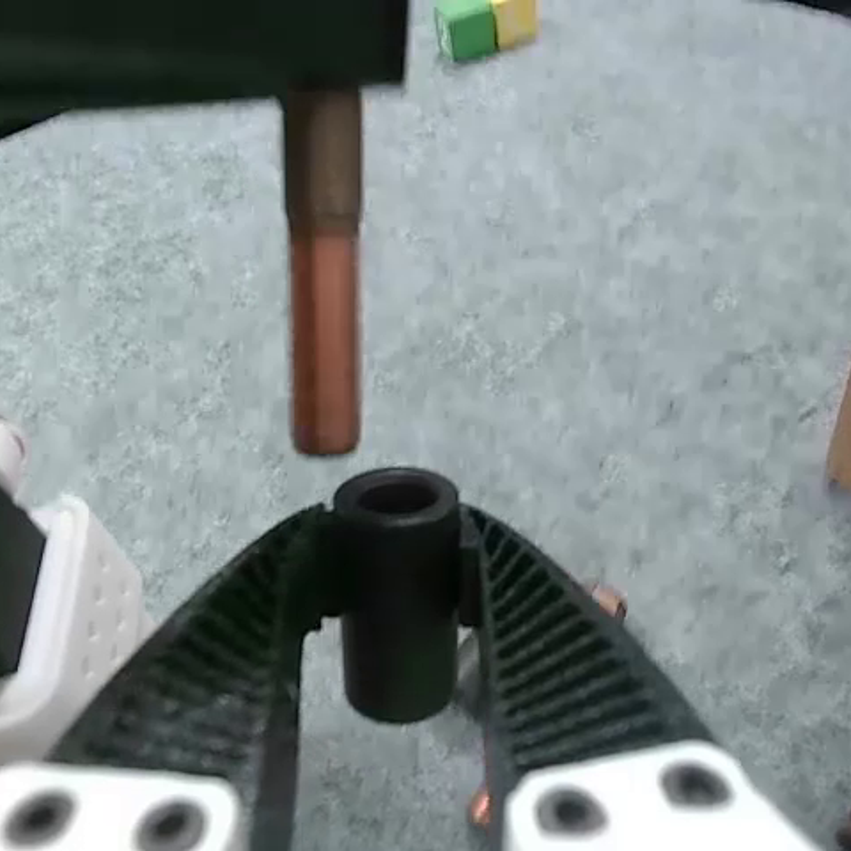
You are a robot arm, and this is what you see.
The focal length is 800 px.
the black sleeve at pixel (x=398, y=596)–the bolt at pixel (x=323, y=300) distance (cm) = 4.7
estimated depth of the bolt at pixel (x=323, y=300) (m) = 0.105
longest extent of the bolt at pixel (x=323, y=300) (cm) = 4.8
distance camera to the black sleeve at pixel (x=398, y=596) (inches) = 4.9
